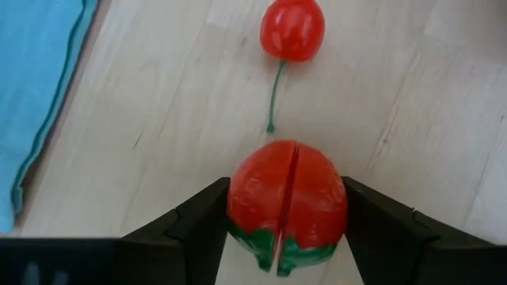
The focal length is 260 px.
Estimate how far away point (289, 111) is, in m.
0.12
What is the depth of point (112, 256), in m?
0.04
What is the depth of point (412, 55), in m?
0.11
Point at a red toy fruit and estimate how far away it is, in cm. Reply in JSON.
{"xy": [287, 206], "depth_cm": 7.6}
